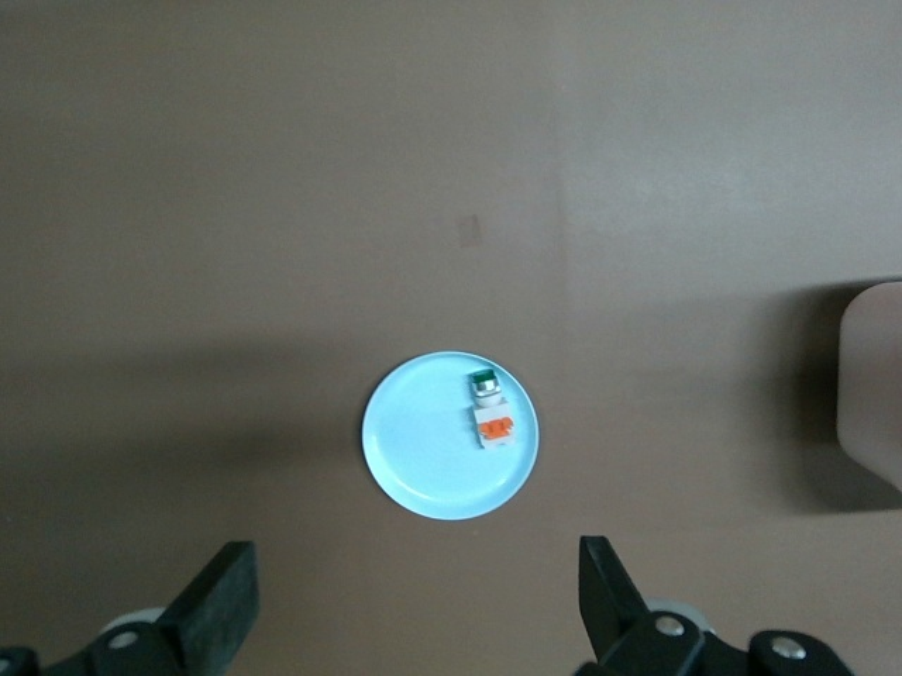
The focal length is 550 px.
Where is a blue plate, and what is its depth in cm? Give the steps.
Pixel: (427, 458)
Edges: (362, 435), (537, 435)
Apparent span = 537 - 362 = 175 px
Real span ≈ 18.5 cm
Distance from the camera = focal length × real span / apparent span = 550 × 18.5 / 175 = 58.1 cm
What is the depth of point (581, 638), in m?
0.627
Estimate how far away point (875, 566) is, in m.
0.612
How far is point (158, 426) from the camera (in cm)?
58.8
